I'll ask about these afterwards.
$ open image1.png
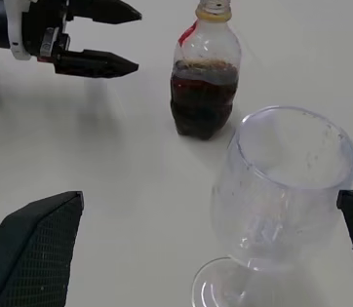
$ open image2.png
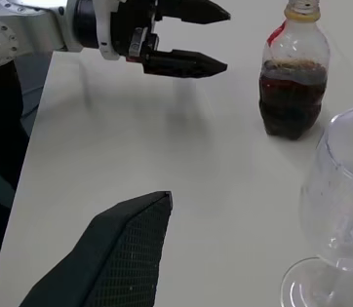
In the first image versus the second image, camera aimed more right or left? right
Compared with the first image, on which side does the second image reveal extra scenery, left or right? left
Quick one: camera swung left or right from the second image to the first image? right
